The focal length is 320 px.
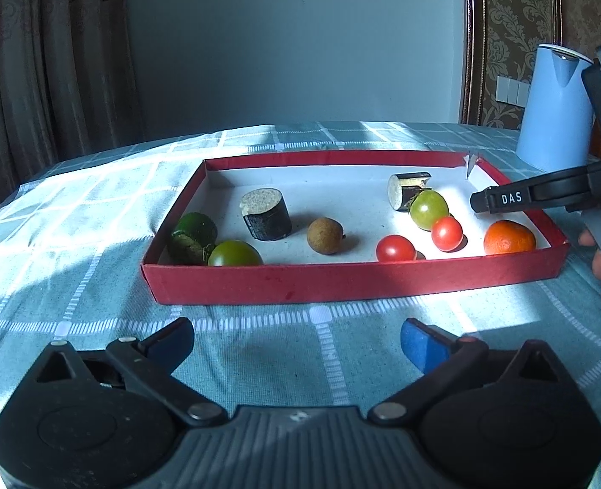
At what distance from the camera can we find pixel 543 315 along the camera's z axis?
17.0 centimetres

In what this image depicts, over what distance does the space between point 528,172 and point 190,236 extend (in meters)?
0.484

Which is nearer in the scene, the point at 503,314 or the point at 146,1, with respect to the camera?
the point at 503,314

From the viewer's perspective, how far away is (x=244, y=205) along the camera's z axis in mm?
237

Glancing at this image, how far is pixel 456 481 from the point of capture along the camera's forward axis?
38mm

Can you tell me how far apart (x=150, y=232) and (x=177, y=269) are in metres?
0.114

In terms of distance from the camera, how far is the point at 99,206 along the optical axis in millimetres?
317

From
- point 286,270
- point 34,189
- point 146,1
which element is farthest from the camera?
point 146,1

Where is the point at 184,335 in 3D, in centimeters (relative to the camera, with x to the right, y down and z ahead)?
(-4.7, 3.7, 11.9)

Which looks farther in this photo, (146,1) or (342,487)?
(146,1)

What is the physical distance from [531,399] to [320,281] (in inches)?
5.35

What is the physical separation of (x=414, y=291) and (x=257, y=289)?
3.85 inches

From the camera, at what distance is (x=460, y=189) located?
323mm

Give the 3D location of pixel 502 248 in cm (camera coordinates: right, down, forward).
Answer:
(14.9, 0.3, 19.9)

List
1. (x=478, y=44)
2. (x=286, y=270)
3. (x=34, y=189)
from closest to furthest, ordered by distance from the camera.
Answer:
(x=286, y=270)
(x=34, y=189)
(x=478, y=44)

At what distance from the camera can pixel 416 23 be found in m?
0.815

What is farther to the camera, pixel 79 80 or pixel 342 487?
pixel 79 80

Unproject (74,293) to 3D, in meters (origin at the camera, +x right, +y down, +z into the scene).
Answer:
(-0.175, 0.038, 0.197)

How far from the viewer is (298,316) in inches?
7.35

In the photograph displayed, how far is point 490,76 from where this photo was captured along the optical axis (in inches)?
30.98

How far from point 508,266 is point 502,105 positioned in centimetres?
97.3

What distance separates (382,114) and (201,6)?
774mm

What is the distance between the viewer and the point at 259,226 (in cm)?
23.6
